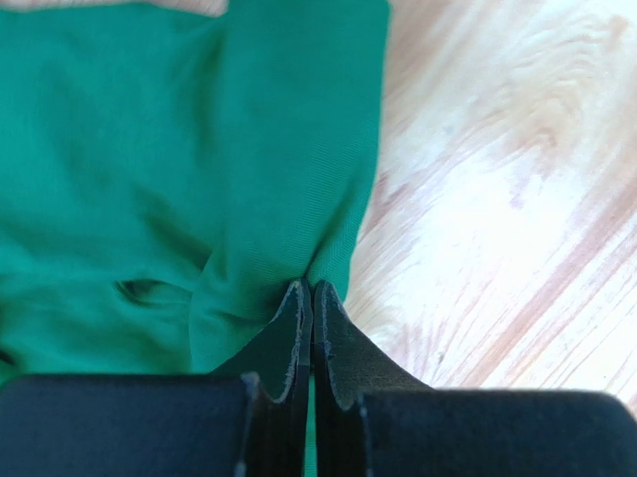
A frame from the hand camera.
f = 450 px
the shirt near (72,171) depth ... 17.0 centimetres.
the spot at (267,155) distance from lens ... 15.9 centimetres.
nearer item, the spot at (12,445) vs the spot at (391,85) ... The spot at (12,445).
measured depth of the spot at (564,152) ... 17.7 centimetres.
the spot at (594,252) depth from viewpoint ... 18.1 centimetres.
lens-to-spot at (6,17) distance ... 16.8 centimetres.
